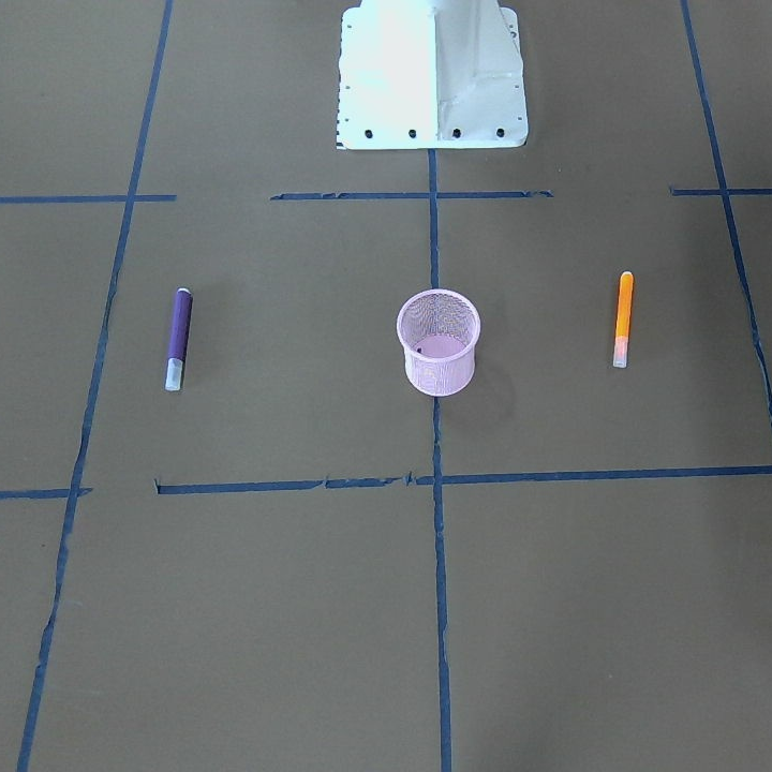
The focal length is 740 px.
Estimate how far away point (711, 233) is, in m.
0.994
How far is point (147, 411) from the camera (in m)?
0.852
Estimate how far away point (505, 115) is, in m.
1.047
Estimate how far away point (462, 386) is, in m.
0.877
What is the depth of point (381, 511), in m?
0.818
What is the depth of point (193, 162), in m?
1.005
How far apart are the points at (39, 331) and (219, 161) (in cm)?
31.9
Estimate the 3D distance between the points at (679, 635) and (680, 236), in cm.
51.0
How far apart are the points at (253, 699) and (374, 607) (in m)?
0.145
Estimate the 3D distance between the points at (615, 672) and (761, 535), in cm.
22.5
